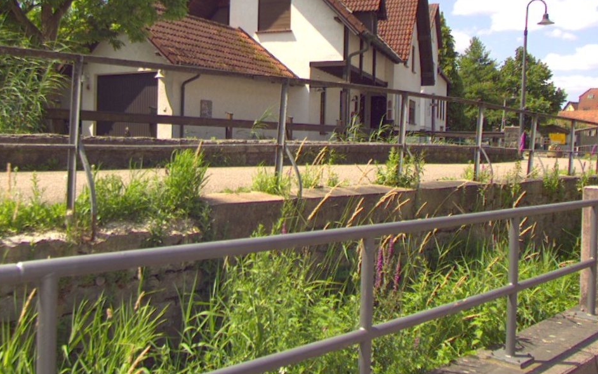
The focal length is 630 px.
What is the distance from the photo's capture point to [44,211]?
3.84 m

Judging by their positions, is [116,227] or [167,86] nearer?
[116,227]

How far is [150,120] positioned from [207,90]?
12.5ft

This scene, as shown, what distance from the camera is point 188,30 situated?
17.8 meters

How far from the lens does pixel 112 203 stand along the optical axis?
13.8 feet

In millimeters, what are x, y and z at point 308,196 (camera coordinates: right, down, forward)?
(65, 72, 5359)

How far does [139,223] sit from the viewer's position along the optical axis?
165 inches

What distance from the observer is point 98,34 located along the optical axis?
1457 centimetres

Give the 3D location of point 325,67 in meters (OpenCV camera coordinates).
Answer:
(0.91, -4.03, 22.21)

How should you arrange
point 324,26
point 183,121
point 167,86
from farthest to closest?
point 324,26
point 167,86
point 183,121

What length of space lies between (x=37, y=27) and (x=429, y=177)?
9.38 metres

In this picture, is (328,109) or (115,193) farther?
(328,109)

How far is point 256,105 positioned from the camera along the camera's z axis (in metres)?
19.7

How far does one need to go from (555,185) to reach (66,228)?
8.27 meters

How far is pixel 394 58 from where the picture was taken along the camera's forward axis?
26.3 meters

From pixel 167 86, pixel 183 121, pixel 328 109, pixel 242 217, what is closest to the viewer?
pixel 242 217

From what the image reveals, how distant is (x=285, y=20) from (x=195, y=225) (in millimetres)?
17615

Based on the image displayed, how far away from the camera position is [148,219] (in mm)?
4311

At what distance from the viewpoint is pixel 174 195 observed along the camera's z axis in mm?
4639

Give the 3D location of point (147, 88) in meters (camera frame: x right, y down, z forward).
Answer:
(-4.13, -2.57, 16.71)

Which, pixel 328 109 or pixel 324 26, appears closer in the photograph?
pixel 324 26

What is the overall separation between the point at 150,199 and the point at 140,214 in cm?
12

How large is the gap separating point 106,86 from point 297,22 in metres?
6.97
